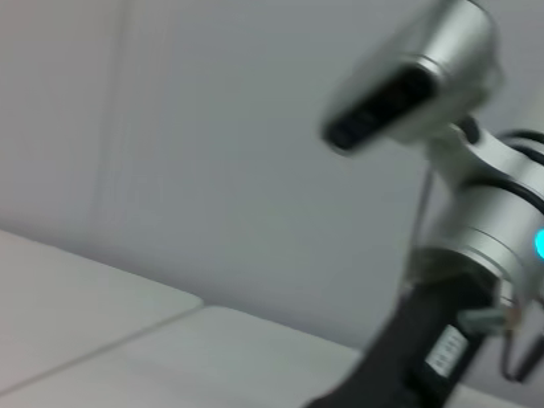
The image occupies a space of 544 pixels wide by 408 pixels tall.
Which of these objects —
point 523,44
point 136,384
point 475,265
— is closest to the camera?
point 475,265

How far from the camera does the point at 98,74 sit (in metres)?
0.918

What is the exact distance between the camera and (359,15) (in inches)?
32.32

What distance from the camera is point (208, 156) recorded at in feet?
2.918

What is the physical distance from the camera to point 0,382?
57.3 cm

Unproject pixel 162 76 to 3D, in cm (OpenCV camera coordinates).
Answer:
(-12.2, -14.1, 89.6)

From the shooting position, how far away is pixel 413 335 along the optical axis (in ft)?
1.265

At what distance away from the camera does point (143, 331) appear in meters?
0.743

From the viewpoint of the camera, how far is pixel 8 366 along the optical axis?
60.2 centimetres

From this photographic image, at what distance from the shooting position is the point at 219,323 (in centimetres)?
82.2

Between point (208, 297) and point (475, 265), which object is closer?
point (475, 265)

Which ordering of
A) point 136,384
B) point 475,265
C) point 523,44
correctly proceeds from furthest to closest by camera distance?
point 523,44 → point 136,384 → point 475,265

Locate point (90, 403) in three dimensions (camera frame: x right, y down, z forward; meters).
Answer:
(-0.130, 0.144, 0.576)

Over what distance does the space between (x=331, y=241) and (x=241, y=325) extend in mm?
130

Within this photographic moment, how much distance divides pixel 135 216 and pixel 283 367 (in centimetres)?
28.4

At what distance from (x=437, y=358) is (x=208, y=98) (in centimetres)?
55.7

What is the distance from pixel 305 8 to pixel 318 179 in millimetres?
176

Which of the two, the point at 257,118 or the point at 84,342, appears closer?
the point at 84,342

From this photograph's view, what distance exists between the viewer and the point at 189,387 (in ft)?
2.121

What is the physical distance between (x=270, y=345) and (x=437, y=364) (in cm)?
43.0

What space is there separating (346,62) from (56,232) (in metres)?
0.400

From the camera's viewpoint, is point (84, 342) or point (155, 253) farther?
point (155, 253)

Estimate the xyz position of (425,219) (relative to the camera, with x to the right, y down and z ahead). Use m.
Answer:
(0.156, 0.016, 0.821)
